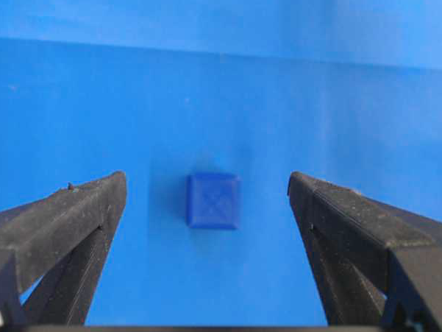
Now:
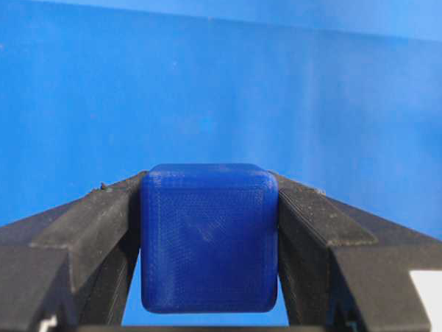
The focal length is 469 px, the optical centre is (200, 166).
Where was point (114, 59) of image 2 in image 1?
[123, 96]
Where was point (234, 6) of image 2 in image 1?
[244, 39]
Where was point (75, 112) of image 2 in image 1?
[84, 150]
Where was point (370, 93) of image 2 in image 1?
[384, 125]
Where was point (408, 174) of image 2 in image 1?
[426, 207]
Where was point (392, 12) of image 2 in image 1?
[403, 42]
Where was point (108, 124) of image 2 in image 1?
[118, 162]
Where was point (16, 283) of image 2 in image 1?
on the gripper
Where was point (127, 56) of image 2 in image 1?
[136, 92]
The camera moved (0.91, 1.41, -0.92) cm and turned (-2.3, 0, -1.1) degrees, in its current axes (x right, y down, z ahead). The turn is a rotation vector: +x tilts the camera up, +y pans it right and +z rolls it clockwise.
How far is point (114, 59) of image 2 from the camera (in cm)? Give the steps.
In image 1: (123, 96)
Lens distortion: small
Corrected for the turn = (123, 96) rotated by (2.3, 0, 1.1) degrees = (124, 75)
Parallax in y = 75 - 59 = 16 px
Pixels from centre = 75 - 166 = -91 px
Depth = (focal length * move down - pixels from centre * move ahead) / parallax = (469 * 1.41 - (-91) * (-0.92)) / 16 = (661.29 - 83.72) / 16 = 577.57 / 16 = 36.1 cm
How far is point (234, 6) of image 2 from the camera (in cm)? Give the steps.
In image 1: (244, 39)
Lens distortion: small
Corrected for the turn = (244, 39) rotated by (2.3, 0, 1.1) degrees = (247, 19)
Parallax in x = 247 - 234 = 13 px
Pixels from centre = 247 - 200 = 47 px
Depth = (focal length * move right - pixels from centre * move ahead) / parallax = (469 * 0.91 - 47 * (-0.92)) / 13 = (426.79 - (-43.24)) / 13 = 470.03 / 13 = 36.2 cm
